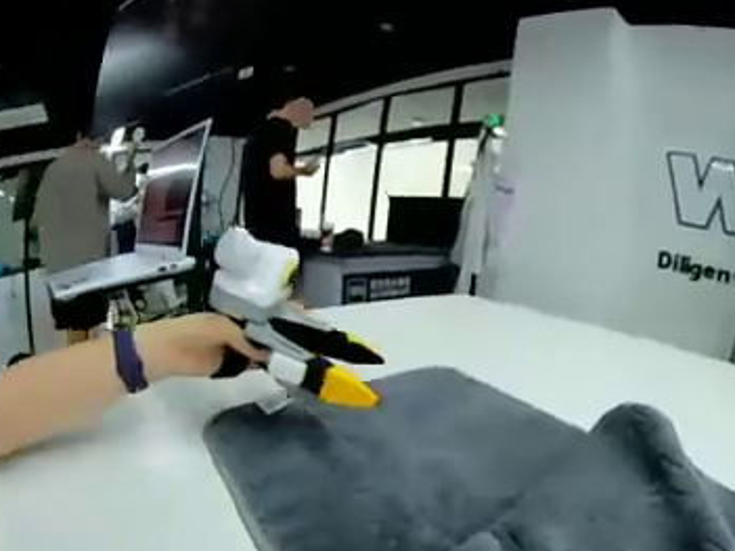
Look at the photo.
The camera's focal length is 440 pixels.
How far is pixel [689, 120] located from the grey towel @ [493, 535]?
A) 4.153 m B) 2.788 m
B
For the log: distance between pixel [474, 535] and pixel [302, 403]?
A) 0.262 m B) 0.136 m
A
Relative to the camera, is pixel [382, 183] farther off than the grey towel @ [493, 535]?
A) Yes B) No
A
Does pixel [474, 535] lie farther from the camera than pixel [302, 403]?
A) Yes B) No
B
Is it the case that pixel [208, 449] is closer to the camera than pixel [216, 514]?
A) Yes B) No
B
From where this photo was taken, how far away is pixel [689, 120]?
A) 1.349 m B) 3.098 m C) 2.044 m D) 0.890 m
C
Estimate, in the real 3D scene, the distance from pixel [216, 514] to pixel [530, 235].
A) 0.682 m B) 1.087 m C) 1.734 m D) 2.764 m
D
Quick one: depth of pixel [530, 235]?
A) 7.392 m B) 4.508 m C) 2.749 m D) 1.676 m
C
